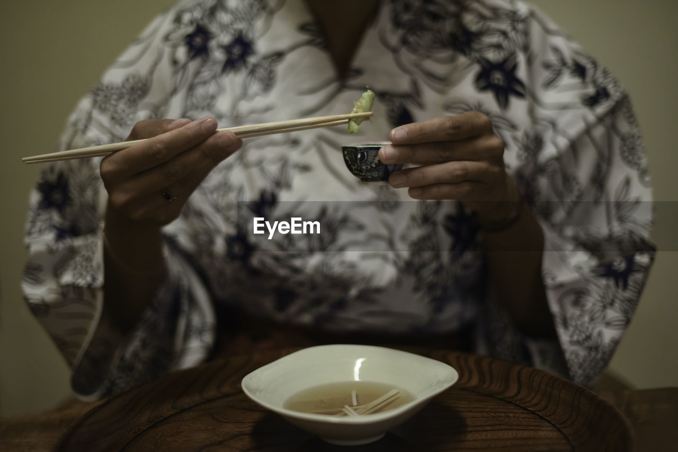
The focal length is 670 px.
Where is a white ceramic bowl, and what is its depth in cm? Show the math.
Pixel: (348, 369)
Endpoints: (244, 391), (455, 381)
Apparent size = √((455 − 244)² + (391 − 381)²) = 211 px
True size ≈ 12.7 cm
Distance = focal length × true size ÷ apparent size = 670 × 12.7 ÷ 211 = 40.3 cm
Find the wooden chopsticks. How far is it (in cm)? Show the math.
Pixel: (235, 130)
Endpoints: (24, 161), (371, 115)
Apparent size = √((371 − 24)² + (161 − 115)²) = 350 px
True size ≈ 22.0 cm
Distance = focal length × true size ÷ apparent size = 670 × 22.0 ÷ 350 = 42.1 cm
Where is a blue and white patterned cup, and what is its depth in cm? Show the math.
Pixel: (368, 163)
Endpoints: (341, 147), (389, 174)
Apparent size = √((389 − 341)² + (174 − 147)²) = 55 px
True size ≈ 3.6 cm
Distance = focal length × true size ÷ apparent size = 670 × 3.6 ÷ 55 = 43.9 cm
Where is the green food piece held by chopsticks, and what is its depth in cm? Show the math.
Pixel: (360, 108)
Endpoints: (350, 133), (371, 90)
Apparent size = √((371 − 350)² + (133 − 90)²) = 48 px
True size ≈ 3.3 cm
Distance = focal length × true size ÷ apparent size = 670 × 3.3 ÷ 48 = 46.1 cm
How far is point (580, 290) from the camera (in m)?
0.543
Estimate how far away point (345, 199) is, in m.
0.562
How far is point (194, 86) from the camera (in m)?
0.594
